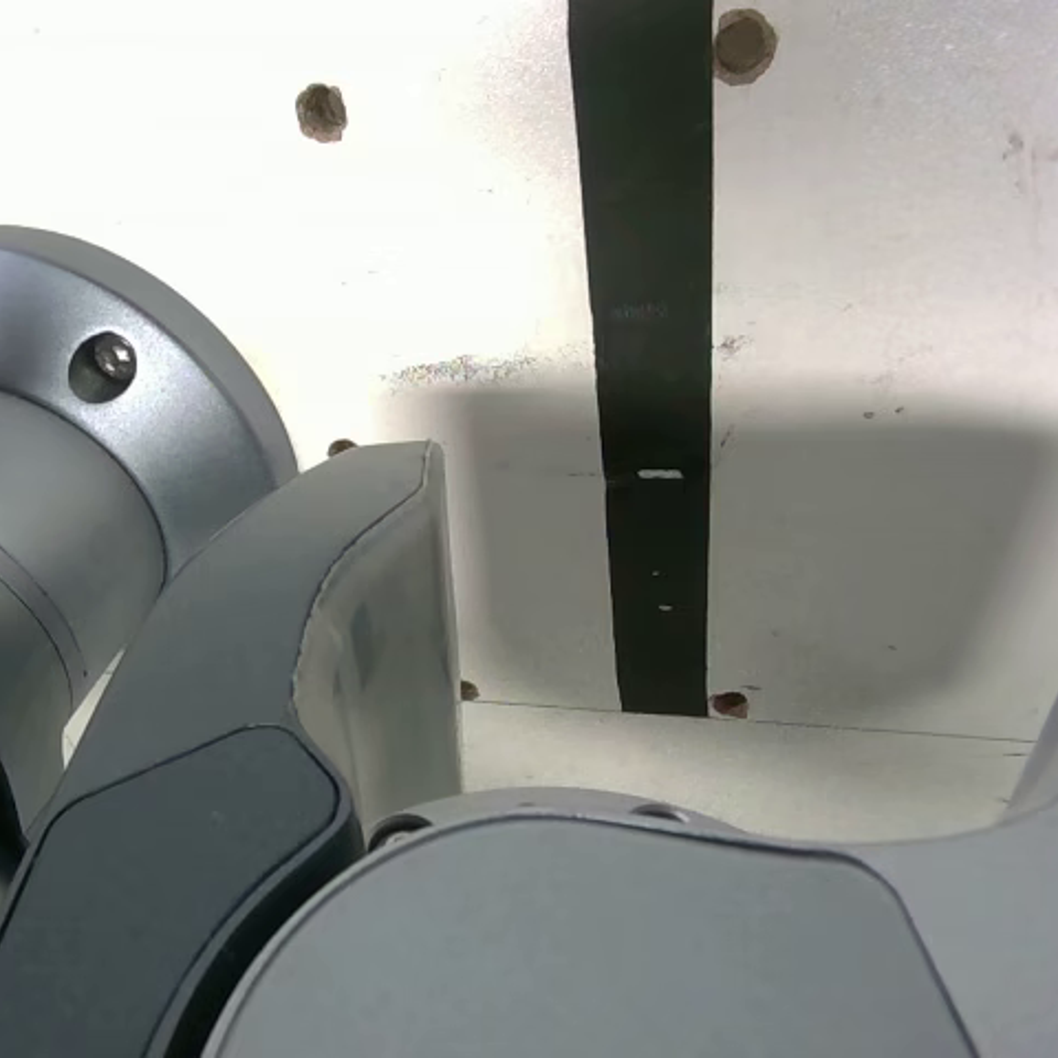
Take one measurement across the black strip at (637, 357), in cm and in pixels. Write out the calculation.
Actual size: about 1.9 cm
Opposite edges: (597, 358), (711, 356)
Size in pixels = sqrt((711 - 597)^2 + (358 - 356)^2) = 114 px
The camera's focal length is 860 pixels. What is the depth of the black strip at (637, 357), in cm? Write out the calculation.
Distance = focal length * actual size / size in pixels = 860 * 1.9 / 114 = 14.3 cm
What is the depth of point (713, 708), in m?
0.200
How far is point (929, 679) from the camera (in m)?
0.180
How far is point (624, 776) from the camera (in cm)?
22.2
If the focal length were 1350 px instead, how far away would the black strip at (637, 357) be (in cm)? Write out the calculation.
Distance = focal length * actual size / size in pixels = 1350 * 1.9 / 114 = 22.5 cm
